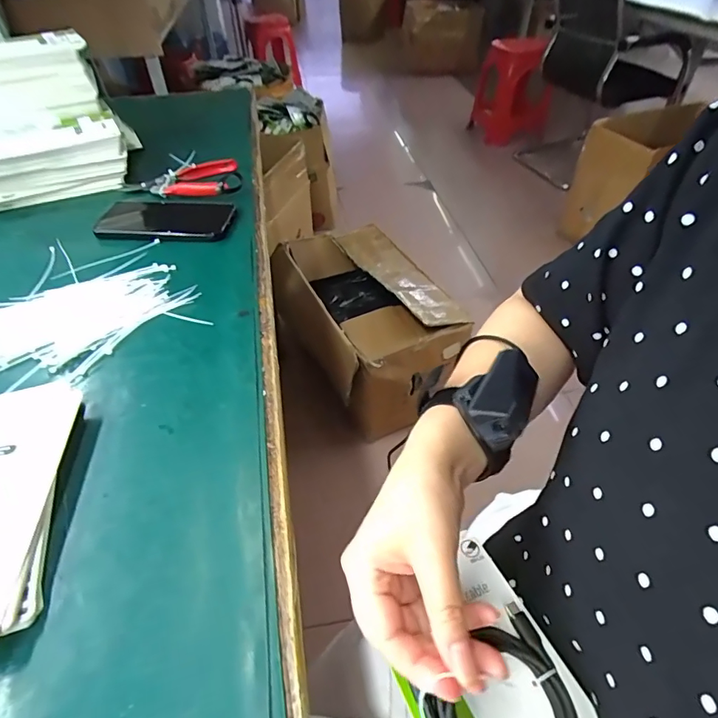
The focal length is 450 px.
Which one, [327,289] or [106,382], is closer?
[106,382]

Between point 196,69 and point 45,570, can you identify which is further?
point 196,69

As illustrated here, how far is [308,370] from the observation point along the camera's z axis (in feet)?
3.995

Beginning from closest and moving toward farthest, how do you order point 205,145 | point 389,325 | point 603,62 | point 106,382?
point 106,382, point 205,145, point 389,325, point 603,62

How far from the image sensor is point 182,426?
34.7 centimetres

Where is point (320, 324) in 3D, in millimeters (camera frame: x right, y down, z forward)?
(-105, -93, 1230)

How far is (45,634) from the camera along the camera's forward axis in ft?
0.815

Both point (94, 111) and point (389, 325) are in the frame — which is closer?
point (94, 111)

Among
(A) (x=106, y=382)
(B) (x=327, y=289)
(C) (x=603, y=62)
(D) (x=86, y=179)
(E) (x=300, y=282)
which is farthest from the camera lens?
(C) (x=603, y=62)

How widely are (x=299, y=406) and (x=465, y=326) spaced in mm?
472

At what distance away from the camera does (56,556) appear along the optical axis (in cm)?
27.6

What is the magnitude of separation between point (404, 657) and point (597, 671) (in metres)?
0.103

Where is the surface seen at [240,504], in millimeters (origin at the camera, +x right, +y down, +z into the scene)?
(-78, 95, 299)

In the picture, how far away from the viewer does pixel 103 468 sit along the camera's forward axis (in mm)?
323

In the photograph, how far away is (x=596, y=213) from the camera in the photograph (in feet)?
5.660

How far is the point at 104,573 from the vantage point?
0.878 ft

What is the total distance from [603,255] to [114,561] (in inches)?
14.26

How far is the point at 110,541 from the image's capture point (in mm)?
281

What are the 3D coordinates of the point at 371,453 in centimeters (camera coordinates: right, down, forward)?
(3.4, 25.1, 120.0)

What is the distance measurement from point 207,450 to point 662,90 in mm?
2771

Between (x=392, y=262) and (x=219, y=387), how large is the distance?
996mm

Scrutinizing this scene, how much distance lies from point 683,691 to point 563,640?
0.095 meters

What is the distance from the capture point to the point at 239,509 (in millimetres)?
296
